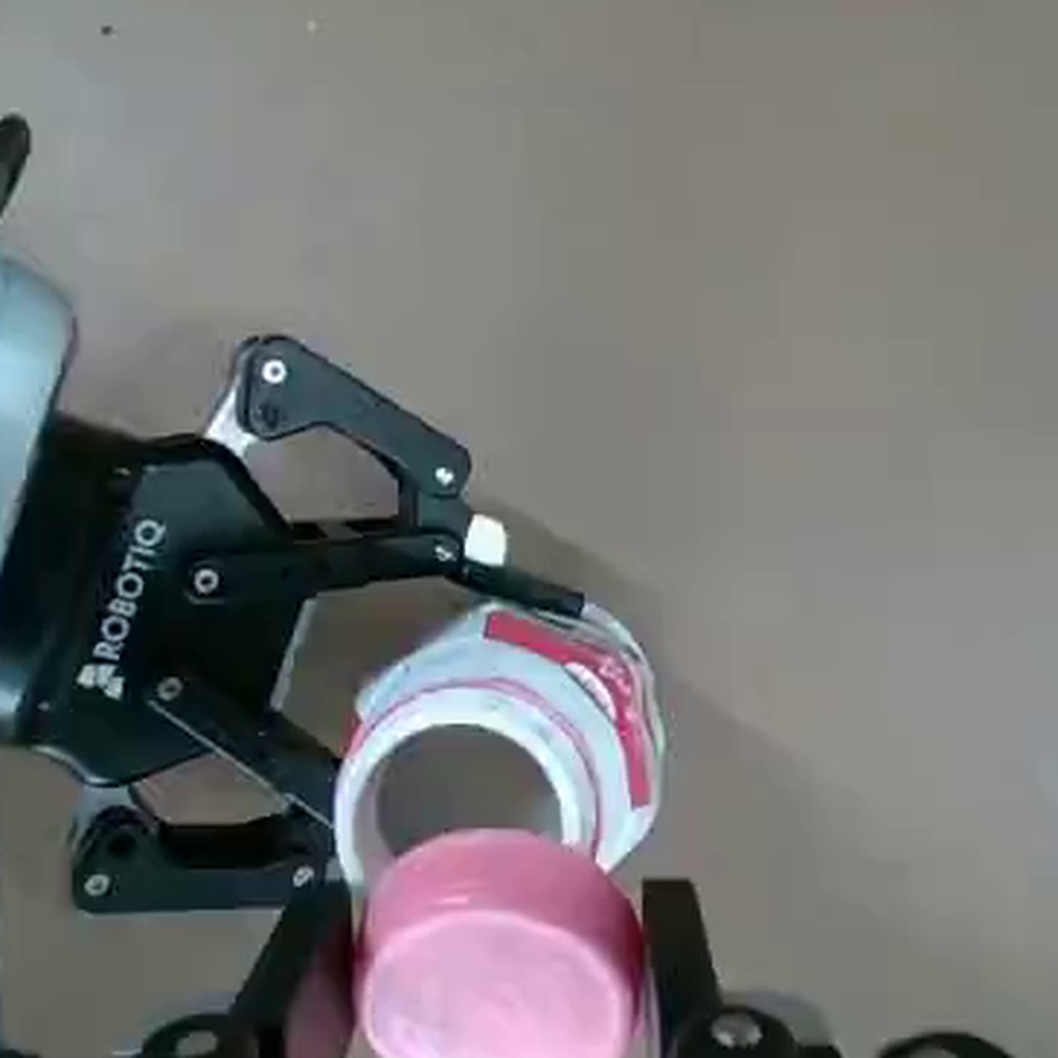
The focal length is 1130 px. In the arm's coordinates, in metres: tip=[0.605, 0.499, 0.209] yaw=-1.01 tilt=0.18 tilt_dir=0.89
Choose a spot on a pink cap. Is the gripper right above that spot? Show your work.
Pink cap: at (498, 940)
Spot straight below the gripper: (503, 925)
Error right in the picture ~ 0.002 m
Error up in the picture ~ 0.005 m
Picture right, in the arm's axes = (cos(yaw), sin(yaw)) = (cos(-1.01), sin(-1.01)) = (0.532, -0.847)
Picture up, in the arm's axes = (-sin(yaw), cos(yaw)) = (0.847, 0.532)
Move = error right * picture right + error up * picture up = 0.002 * (0.532, -0.847) + 0.005 * (0.847, 0.532) = (0.005, 0.001) m
Goal = tip + move = (0.605, 0.499) + (0.005, 0.001) = (0.610, 0.500) m
Length of the move = sqrt(0.005**2 + 0.001**2) = 0.005 m
Lined up (within 0.02 m)? 0.005 < 0.02, so yes
